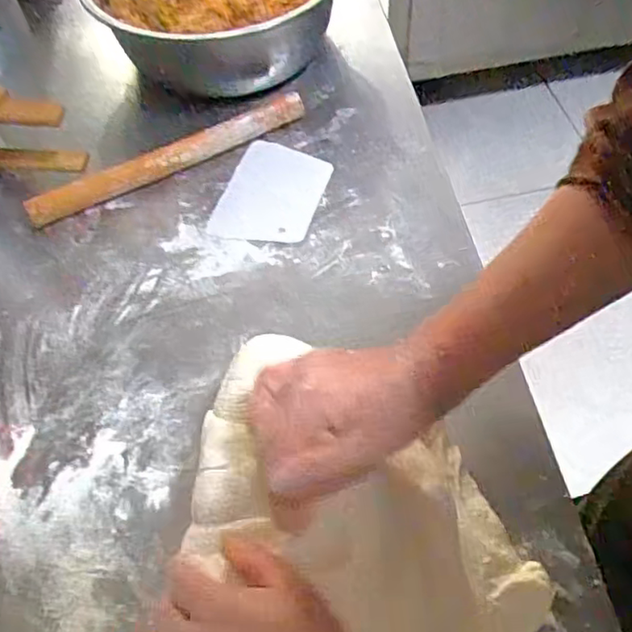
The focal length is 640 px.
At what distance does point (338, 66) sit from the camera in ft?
2.38

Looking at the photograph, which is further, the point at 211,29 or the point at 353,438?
the point at 211,29

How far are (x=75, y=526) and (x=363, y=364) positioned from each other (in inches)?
10.81

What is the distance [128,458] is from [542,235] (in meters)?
0.34

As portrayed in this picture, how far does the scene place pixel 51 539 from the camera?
0.47m

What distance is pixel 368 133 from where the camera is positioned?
677 mm

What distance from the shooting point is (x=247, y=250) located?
1.961 feet

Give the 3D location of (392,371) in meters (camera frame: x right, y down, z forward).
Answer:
(0.039, 0.028, 0.329)

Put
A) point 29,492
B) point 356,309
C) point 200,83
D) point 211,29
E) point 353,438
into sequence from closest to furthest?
point 353,438 < point 29,492 < point 356,309 < point 211,29 < point 200,83

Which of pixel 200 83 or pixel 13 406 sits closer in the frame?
pixel 13 406

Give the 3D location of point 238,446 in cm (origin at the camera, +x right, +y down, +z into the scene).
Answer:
(-4.8, 8.0, 39.5)

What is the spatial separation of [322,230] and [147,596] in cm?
34.3

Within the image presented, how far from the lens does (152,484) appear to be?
1.589 feet

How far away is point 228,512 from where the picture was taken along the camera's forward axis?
37.8 centimetres

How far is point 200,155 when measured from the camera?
64.5 cm

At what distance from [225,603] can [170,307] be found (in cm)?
30.1

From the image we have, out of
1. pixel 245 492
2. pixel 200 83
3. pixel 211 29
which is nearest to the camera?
pixel 245 492

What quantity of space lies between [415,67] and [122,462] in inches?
58.24

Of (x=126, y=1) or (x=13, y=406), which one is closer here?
(x=13, y=406)

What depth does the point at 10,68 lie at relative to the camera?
0.72m

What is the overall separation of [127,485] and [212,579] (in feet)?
0.56

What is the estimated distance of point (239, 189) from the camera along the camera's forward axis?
0.63 meters

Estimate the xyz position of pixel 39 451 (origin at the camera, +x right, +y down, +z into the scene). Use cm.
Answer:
(-21.5, 10.5, 50.1)
